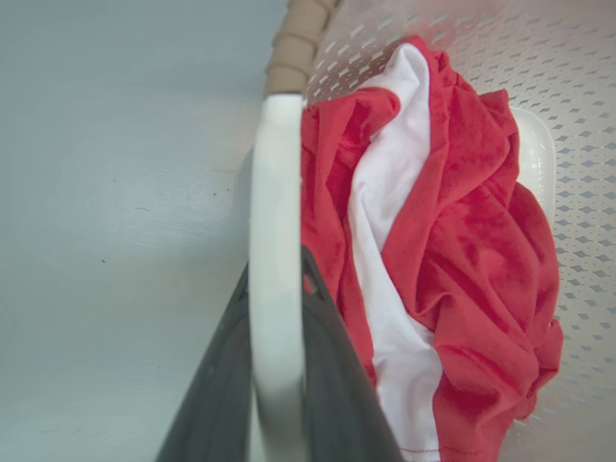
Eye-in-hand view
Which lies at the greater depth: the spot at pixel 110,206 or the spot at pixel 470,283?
spot at pixel 110,206

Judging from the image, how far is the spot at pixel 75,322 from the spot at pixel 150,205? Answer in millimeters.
98

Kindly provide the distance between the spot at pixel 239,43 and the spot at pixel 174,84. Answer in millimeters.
54

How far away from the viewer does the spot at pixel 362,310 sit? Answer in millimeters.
161

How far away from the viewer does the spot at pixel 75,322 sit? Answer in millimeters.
204

